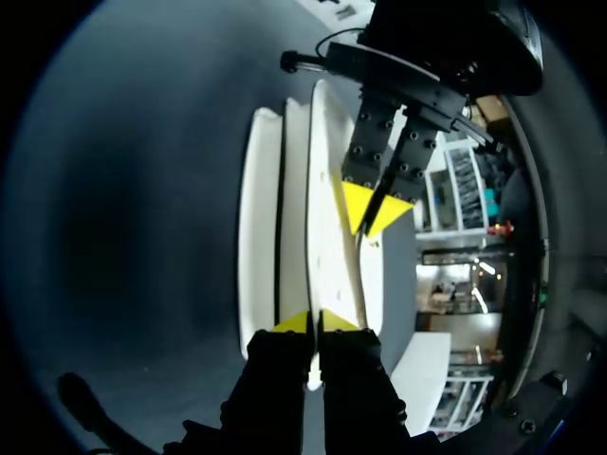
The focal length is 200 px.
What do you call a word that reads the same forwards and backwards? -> It is called a palindrome.
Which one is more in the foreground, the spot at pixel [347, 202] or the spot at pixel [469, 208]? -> the spot at pixel [347, 202]
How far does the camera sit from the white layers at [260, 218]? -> about 13.7 centimetres
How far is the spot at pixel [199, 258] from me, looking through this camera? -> about 10.3 centimetres
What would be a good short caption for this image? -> Robot grippers handling white pieces
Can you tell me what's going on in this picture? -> Two black robot grippers with yellow tips are handling long white pieces on a dark surface, with shelves visible in the room at the right.
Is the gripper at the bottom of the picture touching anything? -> Yes, its yellow-tipped fingers appear to be gripping the edge of a thin white piece.
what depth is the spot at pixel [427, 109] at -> about 8.6 centimetres
